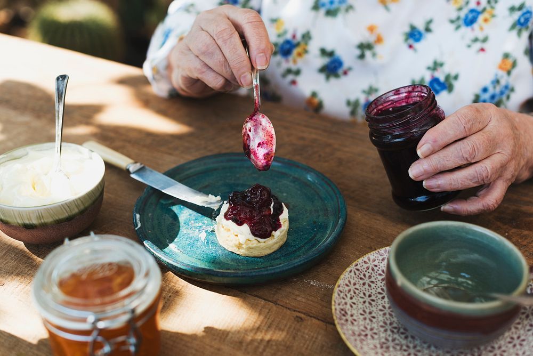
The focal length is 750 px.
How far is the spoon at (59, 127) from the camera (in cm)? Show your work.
Edges: (61, 74), (60, 171)
Actual size across the view ≈ 9.3 cm
Apparent size = sqrt((61 - 60)^2 + (171 - 74)^2) = 97 px
Depth = focal length * actual size / apparent size = 750 * 9.3 / 97 = 71.9 cm
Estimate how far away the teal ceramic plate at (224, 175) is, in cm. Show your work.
Edges: (132, 218), (346, 218)
Actual size across the view ≈ 20.5 cm
Apparent size = 346 - 132 = 214 px
Depth = focal length * actual size / apparent size = 750 * 20.5 / 214 = 71.8 cm
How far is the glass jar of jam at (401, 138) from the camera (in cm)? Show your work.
Edges: (399, 87), (423, 211)
Actual size across the view ≈ 11.7 cm
Apparent size = sqrt((423 - 399)^2 + (211 - 87)^2) = 126 px
Depth = focal length * actual size / apparent size = 750 * 11.7 / 126 = 69.6 cm
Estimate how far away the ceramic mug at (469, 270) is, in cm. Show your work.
Edges: (385, 281), (529, 281)
Actual size across the view ≈ 11.0 cm
Apparent size = 529 - 385 = 144 px
Depth = focal length * actual size / apparent size = 750 * 11.0 / 144 = 57.3 cm
